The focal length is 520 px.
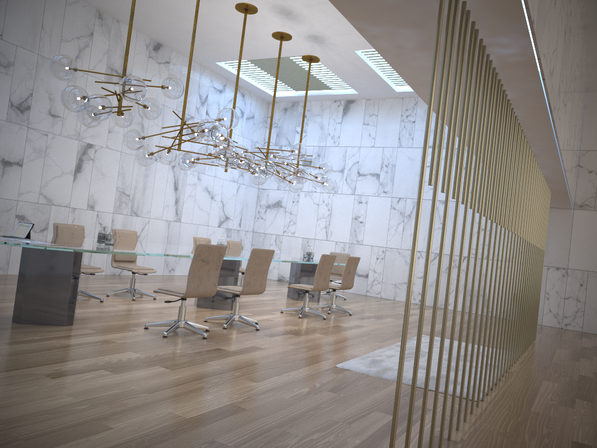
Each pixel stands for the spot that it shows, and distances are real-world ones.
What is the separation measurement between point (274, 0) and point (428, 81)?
529 cm

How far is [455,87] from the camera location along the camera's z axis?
2618mm

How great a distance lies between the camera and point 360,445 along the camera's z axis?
3002 millimetres

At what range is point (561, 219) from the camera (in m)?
10.9

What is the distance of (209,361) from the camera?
4529 millimetres

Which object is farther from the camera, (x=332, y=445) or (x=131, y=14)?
(x=131, y=14)

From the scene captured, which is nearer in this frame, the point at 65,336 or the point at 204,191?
the point at 65,336

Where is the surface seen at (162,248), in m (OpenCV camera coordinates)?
(-1.73, 0.32, 6.59)

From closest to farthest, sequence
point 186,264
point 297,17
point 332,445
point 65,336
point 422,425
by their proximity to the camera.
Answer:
point 422,425 → point 332,445 → point 65,336 → point 297,17 → point 186,264

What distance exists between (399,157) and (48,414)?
1099cm

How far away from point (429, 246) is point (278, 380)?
222 cm

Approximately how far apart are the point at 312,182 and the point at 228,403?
10.8 metres

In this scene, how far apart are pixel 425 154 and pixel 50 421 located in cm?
242

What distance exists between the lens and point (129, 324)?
226 inches

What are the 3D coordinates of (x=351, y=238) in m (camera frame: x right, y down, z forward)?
(1.37, 0.38, 13.24)

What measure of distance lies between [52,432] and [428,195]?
10.8 metres

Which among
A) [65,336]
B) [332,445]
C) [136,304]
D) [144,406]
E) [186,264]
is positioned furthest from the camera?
[186,264]

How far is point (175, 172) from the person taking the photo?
11849 millimetres

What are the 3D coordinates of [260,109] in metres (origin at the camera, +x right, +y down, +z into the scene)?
(-1.06, -3.22, 14.55)

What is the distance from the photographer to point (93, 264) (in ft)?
33.2

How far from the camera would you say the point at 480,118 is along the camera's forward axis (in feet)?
10.7

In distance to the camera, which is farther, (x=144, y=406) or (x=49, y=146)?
(x=49, y=146)

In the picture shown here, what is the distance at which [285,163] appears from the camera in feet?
29.3
